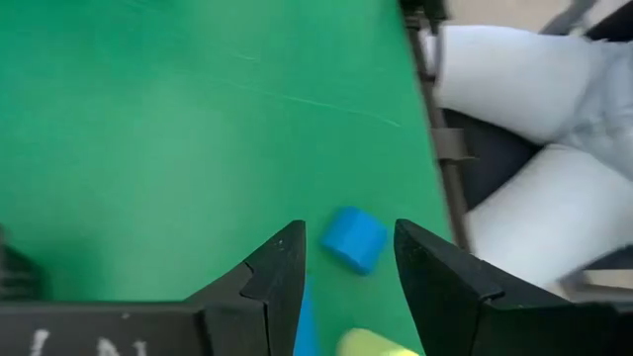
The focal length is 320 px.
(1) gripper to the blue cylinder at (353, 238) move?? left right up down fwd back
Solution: Right 1.0 cm, down 4.2 cm and forward 7.2 cm.
